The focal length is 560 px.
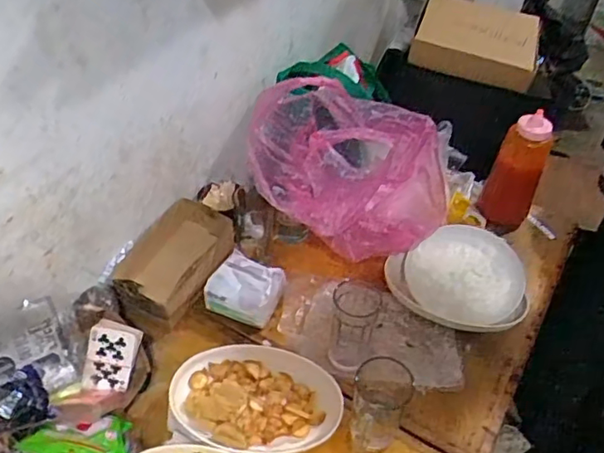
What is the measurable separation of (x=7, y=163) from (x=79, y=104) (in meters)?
0.108

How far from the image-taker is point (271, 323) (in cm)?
89.9

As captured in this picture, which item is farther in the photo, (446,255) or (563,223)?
(563,223)

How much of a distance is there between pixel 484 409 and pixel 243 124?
0.577 meters

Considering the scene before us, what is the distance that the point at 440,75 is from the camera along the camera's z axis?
3.580ft

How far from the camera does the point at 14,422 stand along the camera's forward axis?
24.45 inches

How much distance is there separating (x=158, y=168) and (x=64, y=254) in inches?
7.60

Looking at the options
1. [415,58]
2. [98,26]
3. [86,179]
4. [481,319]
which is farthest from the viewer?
[415,58]

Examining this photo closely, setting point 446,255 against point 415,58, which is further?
point 415,58

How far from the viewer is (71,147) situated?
69.1 cm

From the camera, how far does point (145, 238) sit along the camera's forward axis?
2.911ft

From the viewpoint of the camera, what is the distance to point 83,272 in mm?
815

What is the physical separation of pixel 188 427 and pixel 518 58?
917 millimetres

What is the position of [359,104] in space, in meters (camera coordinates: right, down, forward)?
(0.090, -0.190, 0.877)

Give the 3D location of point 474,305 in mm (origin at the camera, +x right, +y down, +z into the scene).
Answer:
(271, 125, 885)

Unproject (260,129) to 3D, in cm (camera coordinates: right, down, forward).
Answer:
(-6.3, -14.6, 84.6)

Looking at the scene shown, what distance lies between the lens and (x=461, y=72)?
110.2 centimetres

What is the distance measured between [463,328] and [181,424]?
1.439 feet

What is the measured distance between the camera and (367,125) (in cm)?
86.5

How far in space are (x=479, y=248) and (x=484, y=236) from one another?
0.025 meters

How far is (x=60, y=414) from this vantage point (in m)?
0.653

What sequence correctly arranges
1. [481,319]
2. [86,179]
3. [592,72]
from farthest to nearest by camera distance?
[592,72]
[481,319]
[86,179]

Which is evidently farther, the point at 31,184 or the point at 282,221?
the point at 282,221
